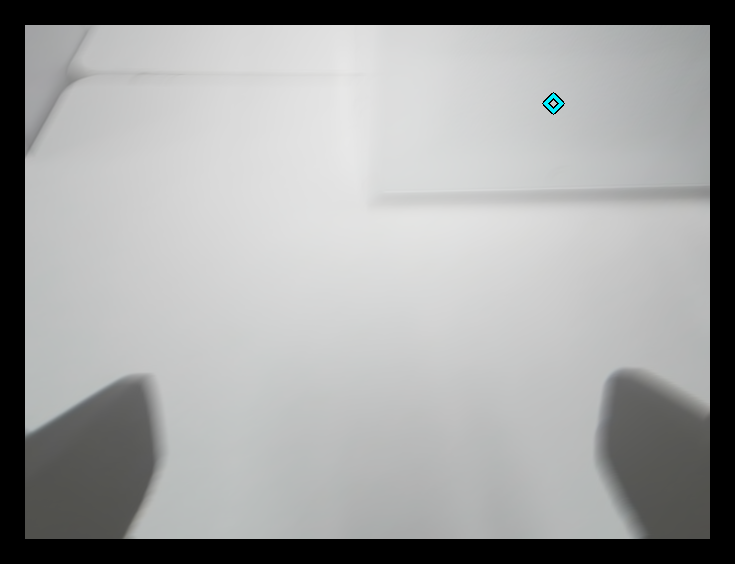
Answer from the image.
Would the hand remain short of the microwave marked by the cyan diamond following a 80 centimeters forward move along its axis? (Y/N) N.
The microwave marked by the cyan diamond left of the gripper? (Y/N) N.
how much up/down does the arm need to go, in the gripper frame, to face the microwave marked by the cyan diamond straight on Up: 3.8 centimeters.
